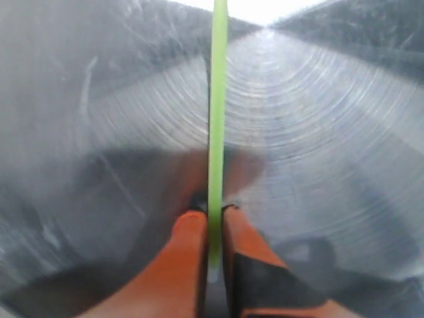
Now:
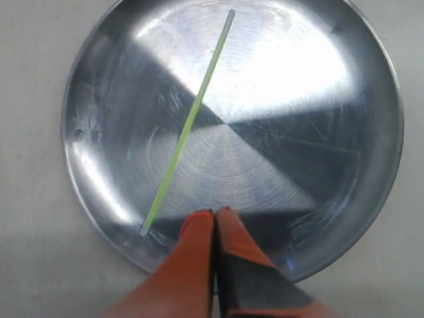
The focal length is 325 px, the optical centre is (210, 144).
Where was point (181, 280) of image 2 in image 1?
on the gripper
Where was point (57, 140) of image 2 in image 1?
out of view
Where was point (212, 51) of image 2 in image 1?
out of view
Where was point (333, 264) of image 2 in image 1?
out of view
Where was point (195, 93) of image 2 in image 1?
out of view
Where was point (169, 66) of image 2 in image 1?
out of view
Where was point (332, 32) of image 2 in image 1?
out of view
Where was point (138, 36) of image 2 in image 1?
out of view
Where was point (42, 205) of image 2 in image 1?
out of view
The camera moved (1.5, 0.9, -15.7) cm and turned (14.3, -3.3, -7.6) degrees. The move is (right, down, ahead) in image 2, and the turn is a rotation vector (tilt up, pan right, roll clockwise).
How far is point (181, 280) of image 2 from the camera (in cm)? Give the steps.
Match in image 1: it moves with the camera, so can't triangulate
Depth by eye ~ 7.2 cm
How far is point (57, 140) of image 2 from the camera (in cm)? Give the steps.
Match in image 1: out of view, so can't triangulate
Depth by eye ~ 27.8 cm
